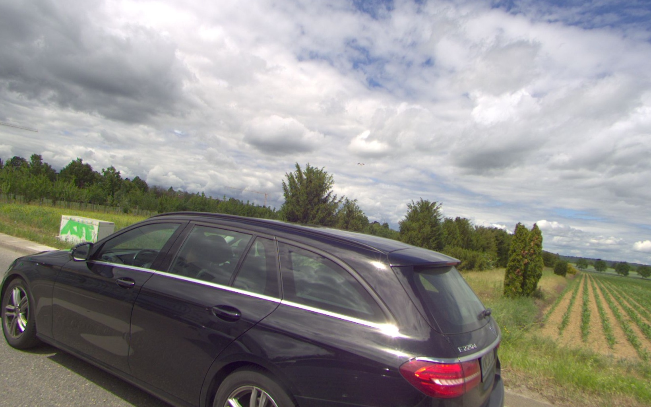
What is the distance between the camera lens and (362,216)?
22.8 meters

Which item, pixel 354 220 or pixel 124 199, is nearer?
pixel 354 220

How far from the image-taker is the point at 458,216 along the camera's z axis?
4216 cm

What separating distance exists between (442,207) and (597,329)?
16.1 metres

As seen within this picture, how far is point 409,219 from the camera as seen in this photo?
31576 mm

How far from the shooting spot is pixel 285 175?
19.6 meters

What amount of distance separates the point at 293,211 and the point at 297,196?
0.71 meters

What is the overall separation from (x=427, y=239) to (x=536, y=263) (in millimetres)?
11544

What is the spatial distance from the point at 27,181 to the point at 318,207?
4944cm

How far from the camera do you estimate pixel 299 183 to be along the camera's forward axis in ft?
62.1

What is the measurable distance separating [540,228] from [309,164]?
12.2 meters

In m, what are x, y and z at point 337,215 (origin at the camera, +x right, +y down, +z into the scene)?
(0.58, 0.57, 19.78)

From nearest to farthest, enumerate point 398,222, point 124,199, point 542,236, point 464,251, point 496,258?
1. point 542,236
2. point 398,222
3. point 464,251
4. point 496,258
5. point 124,199

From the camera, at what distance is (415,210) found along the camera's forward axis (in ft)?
104

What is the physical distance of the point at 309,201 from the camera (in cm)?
1898

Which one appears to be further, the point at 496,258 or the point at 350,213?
the point at 496,258

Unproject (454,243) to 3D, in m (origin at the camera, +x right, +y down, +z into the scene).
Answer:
(12.49, 3.79, 38.27)

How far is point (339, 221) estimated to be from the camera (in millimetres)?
19942

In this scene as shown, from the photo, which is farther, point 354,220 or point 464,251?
point 464,251

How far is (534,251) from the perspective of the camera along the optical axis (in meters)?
20.2

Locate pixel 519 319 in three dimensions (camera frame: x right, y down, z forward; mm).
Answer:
(6913, 3983, 14034)

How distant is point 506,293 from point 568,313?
384 centimetres

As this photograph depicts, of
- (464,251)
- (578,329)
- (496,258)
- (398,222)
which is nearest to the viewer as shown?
(578,329)
